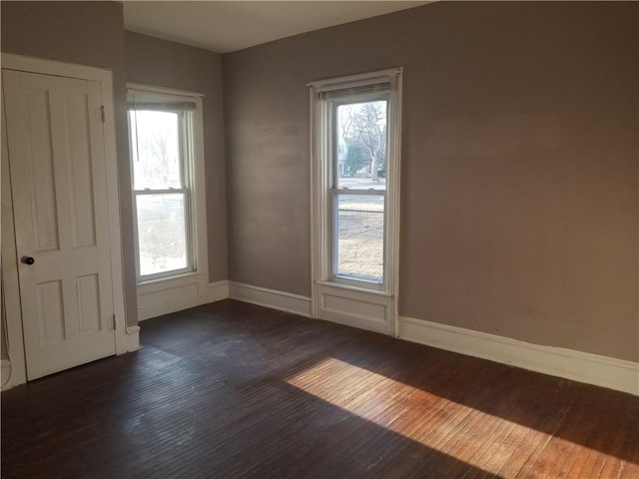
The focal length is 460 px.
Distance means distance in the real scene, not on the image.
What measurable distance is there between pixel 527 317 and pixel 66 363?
3.38 meters

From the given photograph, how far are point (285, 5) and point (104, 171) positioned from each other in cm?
189

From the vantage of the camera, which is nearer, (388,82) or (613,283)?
(613,283)

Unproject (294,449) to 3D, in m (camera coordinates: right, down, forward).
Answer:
(-0.13, 1.10, 2.44)

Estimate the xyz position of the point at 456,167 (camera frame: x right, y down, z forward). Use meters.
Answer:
(1.05, -0.56, 3.56)

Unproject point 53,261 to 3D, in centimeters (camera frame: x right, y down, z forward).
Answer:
(-187, 16, 327)

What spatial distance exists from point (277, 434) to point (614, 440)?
1819 millimetres

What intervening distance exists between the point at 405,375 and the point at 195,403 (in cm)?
145

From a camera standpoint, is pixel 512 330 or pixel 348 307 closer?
pixel 512 330

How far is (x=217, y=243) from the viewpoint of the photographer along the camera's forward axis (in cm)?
523

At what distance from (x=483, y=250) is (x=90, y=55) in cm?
323

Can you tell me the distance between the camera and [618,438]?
251 centimetres

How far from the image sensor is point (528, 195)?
326 centimetres

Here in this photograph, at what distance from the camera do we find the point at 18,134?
9.93ft

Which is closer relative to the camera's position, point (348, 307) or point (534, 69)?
point (534, 69)

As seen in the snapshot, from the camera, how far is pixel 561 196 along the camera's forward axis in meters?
3.14

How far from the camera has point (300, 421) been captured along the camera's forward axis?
2709 millimetres

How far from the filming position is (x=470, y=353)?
3629 mm

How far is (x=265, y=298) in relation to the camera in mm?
5043

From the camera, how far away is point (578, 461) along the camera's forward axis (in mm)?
2320

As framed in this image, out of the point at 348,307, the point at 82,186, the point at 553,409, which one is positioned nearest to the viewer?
the point at 553,409

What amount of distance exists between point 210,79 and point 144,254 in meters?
1.98

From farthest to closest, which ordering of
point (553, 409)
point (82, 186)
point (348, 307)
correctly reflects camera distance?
point (348, 307), point (82, 186), point (553, 409)
